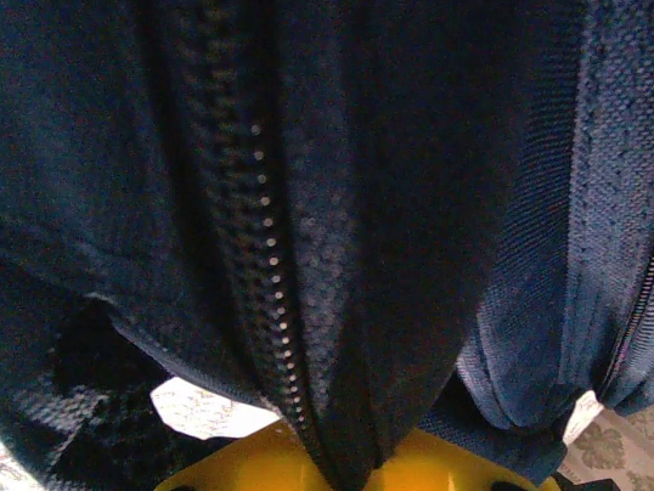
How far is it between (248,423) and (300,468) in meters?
0.155

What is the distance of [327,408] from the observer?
71 millimetres

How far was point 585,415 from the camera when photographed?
596 mm

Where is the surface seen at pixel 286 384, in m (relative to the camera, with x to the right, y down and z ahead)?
(-0.006, 0.021, 0.070)

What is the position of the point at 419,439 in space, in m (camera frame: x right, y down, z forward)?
(0.015, 0.031, 0.076)

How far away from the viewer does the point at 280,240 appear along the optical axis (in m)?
0.064

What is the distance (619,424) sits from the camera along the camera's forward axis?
66.8 centimetres

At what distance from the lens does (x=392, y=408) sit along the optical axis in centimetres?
7.8

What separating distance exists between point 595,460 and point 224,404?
69.2cm

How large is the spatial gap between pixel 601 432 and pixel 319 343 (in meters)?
0.778

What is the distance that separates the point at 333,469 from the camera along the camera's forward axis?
0.075m

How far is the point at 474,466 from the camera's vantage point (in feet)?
0.227

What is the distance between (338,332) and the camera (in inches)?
2.69

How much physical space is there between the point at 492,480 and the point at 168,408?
0.147 metres

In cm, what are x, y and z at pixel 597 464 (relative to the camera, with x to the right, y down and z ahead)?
(39.5, 32.0, 66.9)

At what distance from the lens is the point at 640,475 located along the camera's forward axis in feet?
2.083
